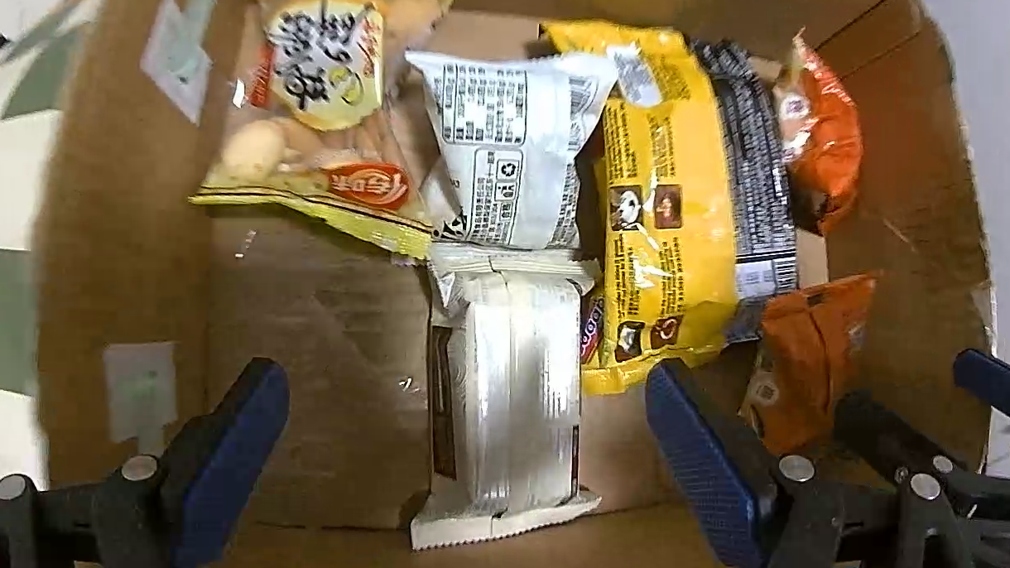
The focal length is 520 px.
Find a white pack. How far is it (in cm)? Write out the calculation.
Position in the image: (513, 124)
Edge pixels: (509, 246), (511, 61)
Size in the image = sqrt((511 - 509)^2 + (246 - 61)^2) = 185 px
Physical size: about 7.0 cm
Depth = focal length * physical size / size in the image = 520 * 7.0 / 185 = 19.7 cm
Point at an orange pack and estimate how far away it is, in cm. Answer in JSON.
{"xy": [813, 330], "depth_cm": 17.2}
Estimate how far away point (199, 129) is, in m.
0.178
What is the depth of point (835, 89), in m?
0.195
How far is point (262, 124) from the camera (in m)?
0.191
